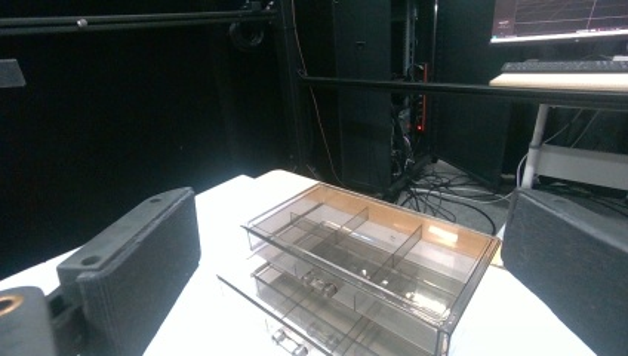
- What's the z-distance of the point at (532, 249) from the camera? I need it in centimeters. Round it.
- Approx. 8 centimeters.
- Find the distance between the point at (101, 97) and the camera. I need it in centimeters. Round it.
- Approx. 101 centimeters.
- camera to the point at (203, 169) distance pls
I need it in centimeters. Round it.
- Approx. 137 centimeters.
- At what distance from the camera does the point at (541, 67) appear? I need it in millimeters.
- Approx. 1246 millimeters.
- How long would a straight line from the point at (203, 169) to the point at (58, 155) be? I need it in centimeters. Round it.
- Approx. 51 centimeters.
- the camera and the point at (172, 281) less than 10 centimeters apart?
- Yes.
